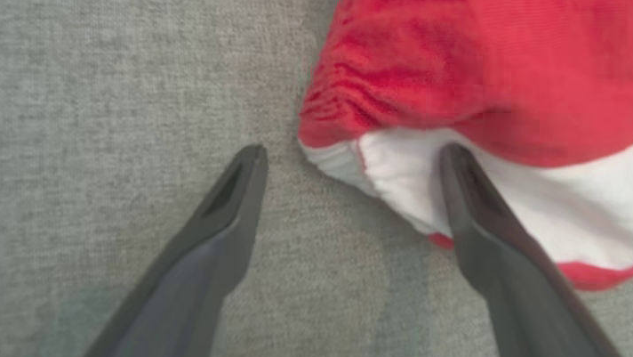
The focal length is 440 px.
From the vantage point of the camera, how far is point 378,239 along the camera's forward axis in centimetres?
11.1

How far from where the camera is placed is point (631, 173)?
95mm

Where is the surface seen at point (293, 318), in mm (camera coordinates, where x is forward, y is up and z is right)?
(104, -32, -5)

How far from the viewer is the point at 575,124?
3.24 inches

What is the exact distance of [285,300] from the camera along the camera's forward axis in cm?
10.4

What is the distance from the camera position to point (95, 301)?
0.309 feet

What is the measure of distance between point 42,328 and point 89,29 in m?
0.065

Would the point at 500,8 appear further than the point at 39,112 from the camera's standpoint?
No

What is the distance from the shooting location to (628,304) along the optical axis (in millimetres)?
129

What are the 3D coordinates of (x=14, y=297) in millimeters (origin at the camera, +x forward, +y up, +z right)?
(91, -24, -60)

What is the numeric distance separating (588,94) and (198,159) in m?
0.085

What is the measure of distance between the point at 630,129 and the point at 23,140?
131 mm

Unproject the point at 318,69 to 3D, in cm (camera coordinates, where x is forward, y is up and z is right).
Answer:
(9.6, 2.5, 0.1)

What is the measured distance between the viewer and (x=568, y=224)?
102mm

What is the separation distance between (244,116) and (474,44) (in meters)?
0.056

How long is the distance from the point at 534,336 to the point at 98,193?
0.088 meters

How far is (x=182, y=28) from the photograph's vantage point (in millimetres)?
105

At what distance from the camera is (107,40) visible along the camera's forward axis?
0.100 metres

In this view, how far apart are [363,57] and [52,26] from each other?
7.2 cm

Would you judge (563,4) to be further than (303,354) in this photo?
No

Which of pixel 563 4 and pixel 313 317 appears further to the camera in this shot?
pixel 313 317
